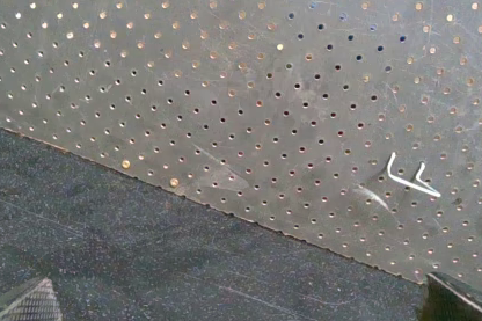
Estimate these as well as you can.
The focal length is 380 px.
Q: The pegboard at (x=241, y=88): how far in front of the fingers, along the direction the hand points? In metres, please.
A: Roughly 0.261 metres.
